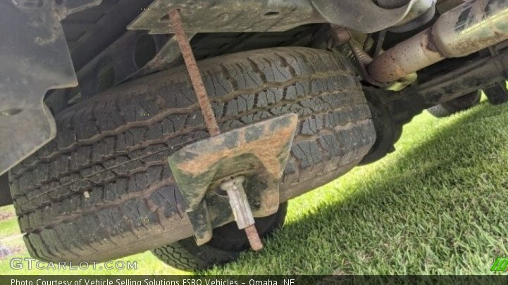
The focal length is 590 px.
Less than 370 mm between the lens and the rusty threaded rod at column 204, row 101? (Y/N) N
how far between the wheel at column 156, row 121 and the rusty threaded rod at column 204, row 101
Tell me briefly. Straight line: 198 mm.
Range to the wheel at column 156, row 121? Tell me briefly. Around 951 mm.
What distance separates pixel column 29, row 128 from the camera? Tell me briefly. 742 mm from the camera.
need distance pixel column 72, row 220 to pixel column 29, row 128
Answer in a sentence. I'd say 284 mm.
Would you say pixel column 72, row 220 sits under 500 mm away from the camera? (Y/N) N
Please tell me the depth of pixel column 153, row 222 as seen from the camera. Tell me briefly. Looks like 915 mm.
